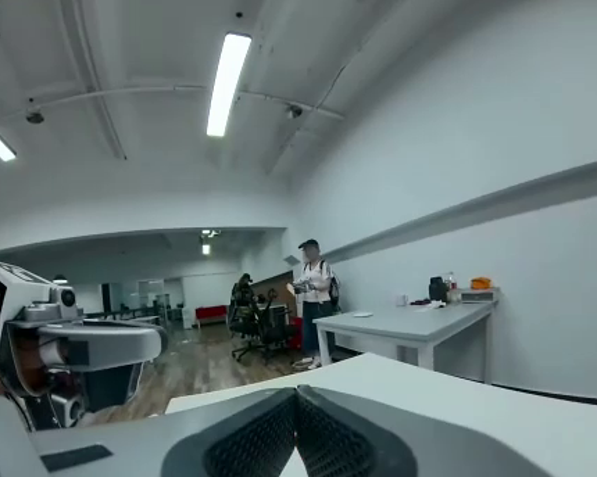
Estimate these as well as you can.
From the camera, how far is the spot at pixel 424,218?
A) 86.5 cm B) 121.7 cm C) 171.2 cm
C
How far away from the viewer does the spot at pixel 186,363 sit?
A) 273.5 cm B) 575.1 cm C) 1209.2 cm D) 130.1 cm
A
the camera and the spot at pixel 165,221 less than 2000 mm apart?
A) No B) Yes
A
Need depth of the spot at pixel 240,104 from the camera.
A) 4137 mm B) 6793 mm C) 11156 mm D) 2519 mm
D
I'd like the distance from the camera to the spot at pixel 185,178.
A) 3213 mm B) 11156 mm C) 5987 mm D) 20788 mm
A
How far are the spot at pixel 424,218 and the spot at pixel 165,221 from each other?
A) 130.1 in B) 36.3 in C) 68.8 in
A
